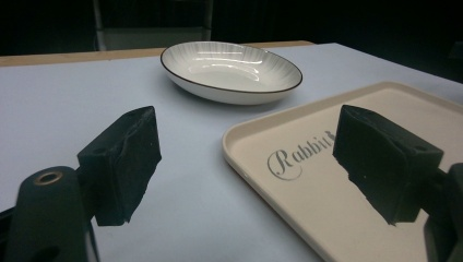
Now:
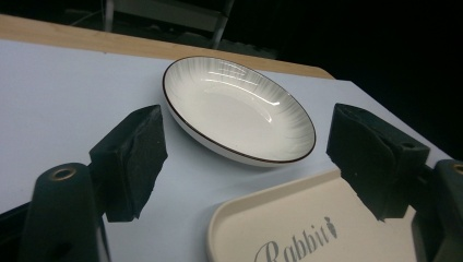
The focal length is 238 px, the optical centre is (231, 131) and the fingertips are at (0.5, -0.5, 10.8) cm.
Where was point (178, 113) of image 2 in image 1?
[178, 75]
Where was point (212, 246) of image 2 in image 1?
[228, 151]
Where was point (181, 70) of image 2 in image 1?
[174, 54]
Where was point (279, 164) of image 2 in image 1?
[273, 94]
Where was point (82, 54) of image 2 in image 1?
[92, 63]
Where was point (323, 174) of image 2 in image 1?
[320, 100]
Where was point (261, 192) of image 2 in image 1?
[264, 117]
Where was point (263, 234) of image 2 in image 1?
[272, 146]
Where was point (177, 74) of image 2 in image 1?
[171, 58]
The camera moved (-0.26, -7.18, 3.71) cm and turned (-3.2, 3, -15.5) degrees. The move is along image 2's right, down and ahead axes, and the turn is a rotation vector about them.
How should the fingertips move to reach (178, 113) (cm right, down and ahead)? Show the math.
Same point in image 1: (178, 75)
Lens distortion: small
Corrected for the turn = (178, 75) rotated by (3.2, -3, 15.5) degrees = (183, 46)
Disparity in y = 46 - 113 = -67 px
Pixels from centre = 46 - 131 = -85 px
Depth = (focal length * move down - pixels from centre * move ahead) / disparity = (238 * (-7.18) - (-85) * 3.71) / (-67) = (-1708.84 - (-315.35)) / (-67) = -1393.49 / (-67) = 20.8 cm
Right of the camera = (x - centre x) * depth / focal length = (178 - 231) * 20.8 / 238 = -4.6 cm
Down from the camera = (y - centre y) * depth / focal length = (113 - 131) * 20.8 / 238 = -1.6 cm
Offset = (right, down, depth) - fingertips = (-4.6, -1.6, 20.8) - (0.5, -0.5, 10.8) = (-5.1, -1.1, 10.0) cm
Would the fingertips close on that exact spot? no
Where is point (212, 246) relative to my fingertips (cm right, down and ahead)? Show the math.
Same point in image 1: (228, 151)
Lens distortion: small
Corrected for the turn = (228, 151) rotated by (3.2, -3, 15.5) degrees = (212, 135)
Disparity in y = 135 - 246 = -111 px
Pixels from centre = 135 - 131 = 4 px
Depth = (focal length * move down - pixels from centre * move ahead) / disparity = (238 * (-7.18) - 4 * 3.71) / (-111) = (-1708.84 - 14.84) / (-111) = -1723.68 / (-111) = 15.5 cm
Right of the camera = (x - centre x) * depth / focal length = (212 - 231) * 15.5 / 238 = -1.2 cm
Down from the camera = (y - centre y) * depth / focal length = (246 - 131) * 15.5 / 238 = 7.5 cm
Offset = (right, down, depth) - fingertips = (-1.2, 7.5, 15.5) - (0.5, -0.5, 10.8) = (-1.7, 8.0, 4.7) cm
Would the fingertips close on that exact spot? no
